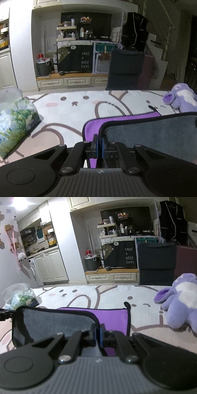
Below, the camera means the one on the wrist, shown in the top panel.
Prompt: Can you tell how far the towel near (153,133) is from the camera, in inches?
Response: 7 inches.

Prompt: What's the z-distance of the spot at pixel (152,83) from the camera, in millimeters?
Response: 2317 millimeters.

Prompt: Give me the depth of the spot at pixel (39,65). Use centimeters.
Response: 176 centimeters.

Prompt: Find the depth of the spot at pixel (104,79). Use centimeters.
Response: 207 centimeters.

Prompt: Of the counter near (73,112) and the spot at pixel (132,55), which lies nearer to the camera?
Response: The counter near (73,112).

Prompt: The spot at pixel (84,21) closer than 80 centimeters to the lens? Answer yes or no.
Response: No.

